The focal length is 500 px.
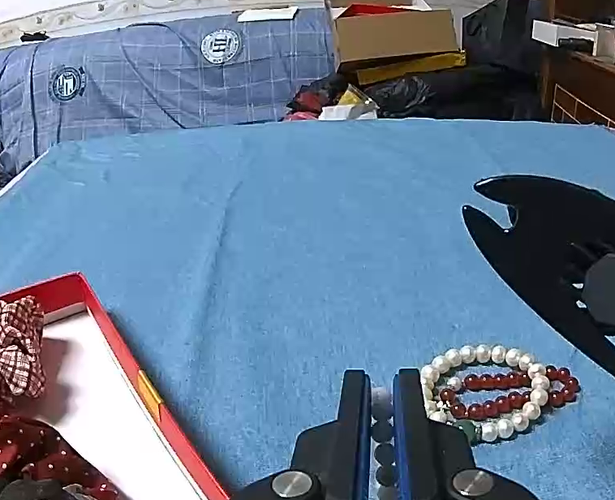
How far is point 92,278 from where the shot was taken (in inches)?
13.90

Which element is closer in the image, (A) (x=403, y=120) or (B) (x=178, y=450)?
(B) (x=178, y=450)

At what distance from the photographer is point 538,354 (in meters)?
0.264

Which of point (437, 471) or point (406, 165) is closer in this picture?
point (437, 471)

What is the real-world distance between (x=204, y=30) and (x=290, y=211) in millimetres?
1404

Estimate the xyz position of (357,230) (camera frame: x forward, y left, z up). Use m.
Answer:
(0.403, -0.040, 0.016)

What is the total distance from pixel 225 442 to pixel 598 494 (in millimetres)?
177

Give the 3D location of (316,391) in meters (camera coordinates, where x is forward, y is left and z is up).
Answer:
(0.253, -0.003, -0.073)

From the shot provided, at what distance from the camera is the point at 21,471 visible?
0.532 feet

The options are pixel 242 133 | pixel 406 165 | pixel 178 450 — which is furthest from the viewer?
pixel 242 133

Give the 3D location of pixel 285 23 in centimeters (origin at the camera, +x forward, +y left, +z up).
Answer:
(158.1, 9.3, 77.1)

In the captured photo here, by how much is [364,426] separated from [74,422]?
19.3cm

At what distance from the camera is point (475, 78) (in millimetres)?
1298

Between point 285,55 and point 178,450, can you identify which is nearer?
point 178,450

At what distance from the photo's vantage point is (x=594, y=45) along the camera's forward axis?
3.028ft

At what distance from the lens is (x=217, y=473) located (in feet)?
0.683

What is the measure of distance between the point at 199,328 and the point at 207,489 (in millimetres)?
129

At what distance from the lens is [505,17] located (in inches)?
53.49

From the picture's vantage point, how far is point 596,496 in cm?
17.7

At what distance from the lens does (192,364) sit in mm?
272

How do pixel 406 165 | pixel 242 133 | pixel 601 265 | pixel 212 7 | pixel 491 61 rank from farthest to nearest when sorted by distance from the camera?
pixel 212 7, pixel 491 61, pixel 242 133, pixel 406 165, pixel 601 265

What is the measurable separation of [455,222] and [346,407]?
1.094 ft

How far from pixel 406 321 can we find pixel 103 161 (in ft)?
1.477
